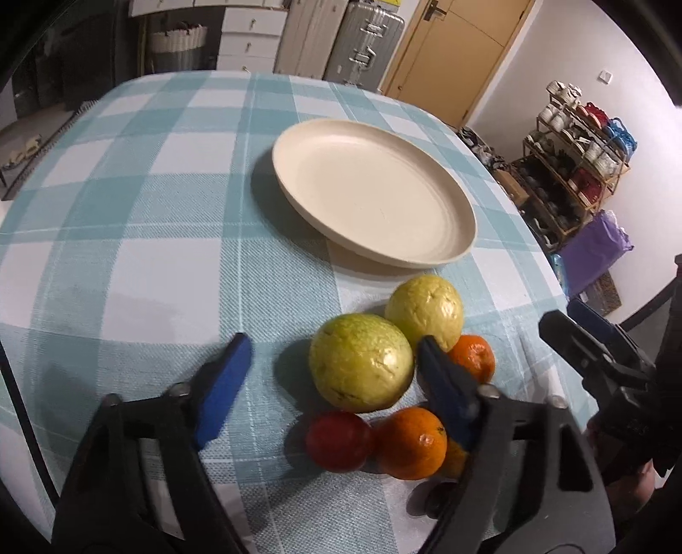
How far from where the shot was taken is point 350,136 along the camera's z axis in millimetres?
287

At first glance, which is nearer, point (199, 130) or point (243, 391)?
point (243, 391)

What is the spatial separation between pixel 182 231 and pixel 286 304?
103 mm

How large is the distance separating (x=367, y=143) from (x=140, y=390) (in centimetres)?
32.4

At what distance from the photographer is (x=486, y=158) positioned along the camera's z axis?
1856 millimetres

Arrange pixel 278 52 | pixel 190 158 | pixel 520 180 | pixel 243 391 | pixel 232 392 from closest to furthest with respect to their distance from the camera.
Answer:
pixel 232 392, pixel 243 391, pixel 190 158, pixel 278 52, pixel 520 180

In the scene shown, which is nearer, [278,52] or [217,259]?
[217,259]

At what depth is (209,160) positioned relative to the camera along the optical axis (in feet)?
0.773

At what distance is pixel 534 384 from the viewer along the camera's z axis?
19.8cm

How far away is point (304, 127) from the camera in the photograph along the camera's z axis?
253 millimetres

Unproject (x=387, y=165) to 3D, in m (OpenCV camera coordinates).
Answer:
(0.061, -0.118, 0.281)

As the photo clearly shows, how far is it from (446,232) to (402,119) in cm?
35.0

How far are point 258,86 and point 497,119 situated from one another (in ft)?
8.869

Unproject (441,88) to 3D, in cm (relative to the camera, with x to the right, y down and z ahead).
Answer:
(108.4, -180.9, 202.6)

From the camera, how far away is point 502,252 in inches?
11.84

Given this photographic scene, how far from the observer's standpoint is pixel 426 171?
0.280 m

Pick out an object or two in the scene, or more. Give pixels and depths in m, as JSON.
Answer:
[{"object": "red fruit", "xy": [338, 439], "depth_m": 0.107}, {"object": "empty cream plate", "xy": [375, 191], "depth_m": 0.259}]

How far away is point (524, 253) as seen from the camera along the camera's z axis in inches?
12.89
